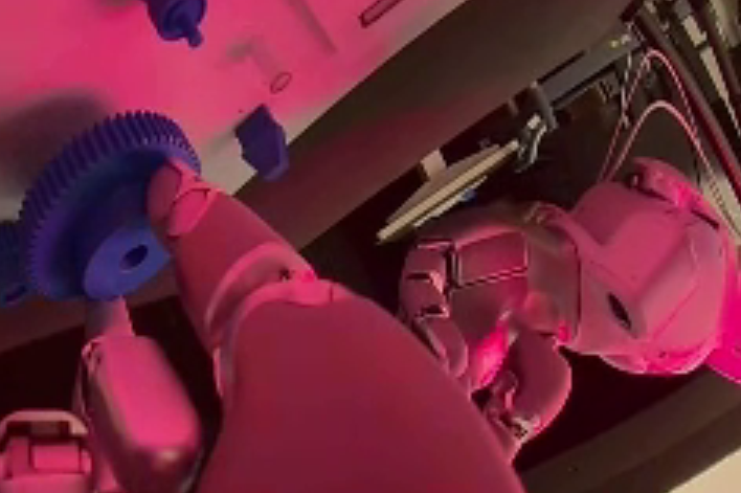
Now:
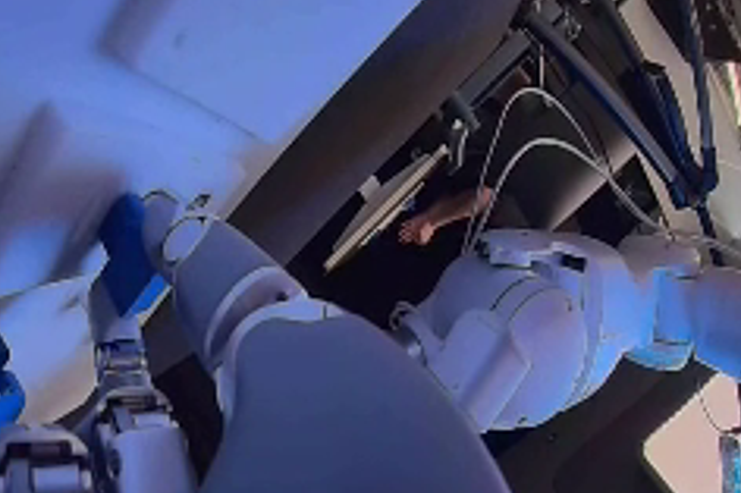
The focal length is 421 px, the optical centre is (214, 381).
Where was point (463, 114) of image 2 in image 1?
[542, 110]
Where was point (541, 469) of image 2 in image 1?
out of view
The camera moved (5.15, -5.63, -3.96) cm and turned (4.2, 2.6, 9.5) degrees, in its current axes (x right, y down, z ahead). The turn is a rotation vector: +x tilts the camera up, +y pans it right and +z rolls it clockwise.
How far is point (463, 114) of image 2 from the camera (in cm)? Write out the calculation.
Match in image 1: (542, 110)
Lens distortion: too large to triangulate
Depth ≈ 101.2 cm
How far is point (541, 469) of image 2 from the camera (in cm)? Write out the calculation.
Match in image 1: out of view, so can't triangulate
Depth ≈ 226.2 cm
